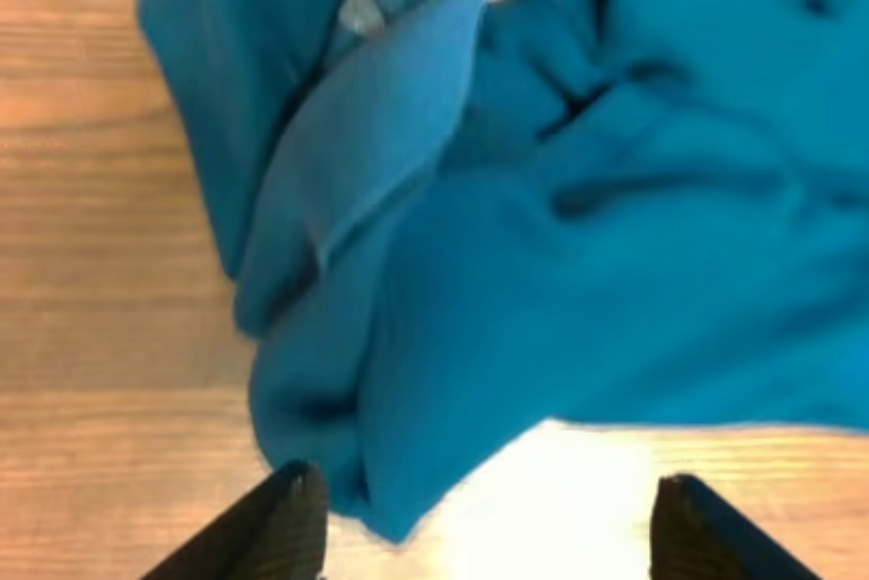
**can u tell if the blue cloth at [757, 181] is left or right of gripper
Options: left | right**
right

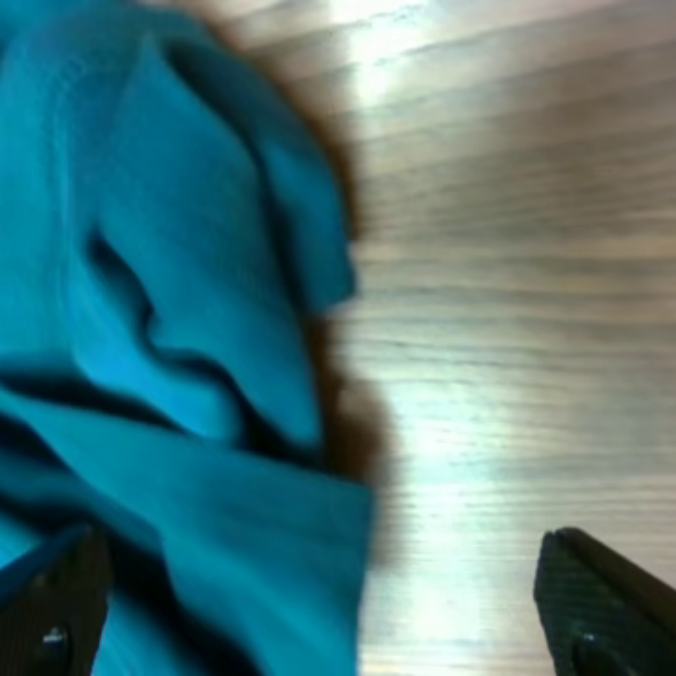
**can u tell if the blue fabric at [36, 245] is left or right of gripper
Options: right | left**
left

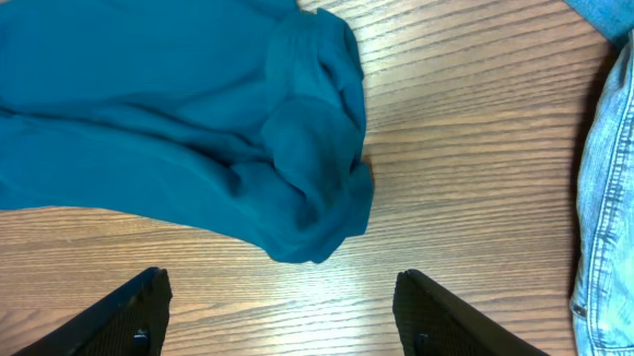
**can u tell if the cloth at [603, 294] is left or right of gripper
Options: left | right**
right

